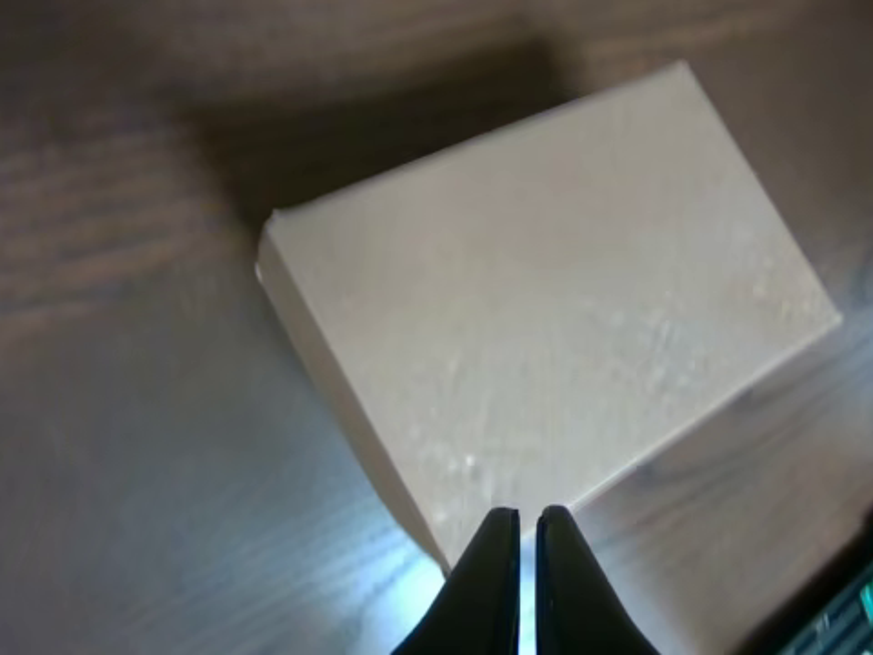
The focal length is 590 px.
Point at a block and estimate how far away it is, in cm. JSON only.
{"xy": [542, 292], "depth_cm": 23.7}
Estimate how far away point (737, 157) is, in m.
0.278
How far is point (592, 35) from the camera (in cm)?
36.3
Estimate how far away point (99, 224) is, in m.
0.262
